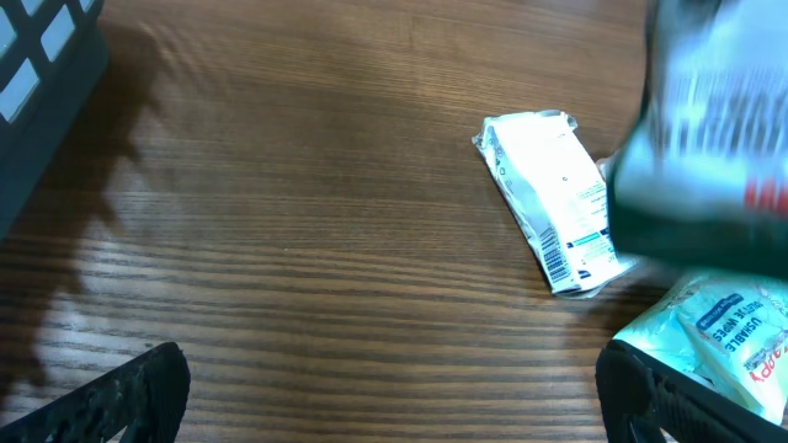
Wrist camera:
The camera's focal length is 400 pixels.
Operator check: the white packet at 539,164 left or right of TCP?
Right.
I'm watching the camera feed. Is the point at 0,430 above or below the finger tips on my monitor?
Below.
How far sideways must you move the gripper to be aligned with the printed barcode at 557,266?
9.3 centimetres right.
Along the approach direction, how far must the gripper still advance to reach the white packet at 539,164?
16.3 centimetres.
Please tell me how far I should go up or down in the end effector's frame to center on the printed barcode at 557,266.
5.2 centimetres down.
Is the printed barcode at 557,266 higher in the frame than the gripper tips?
Yes.
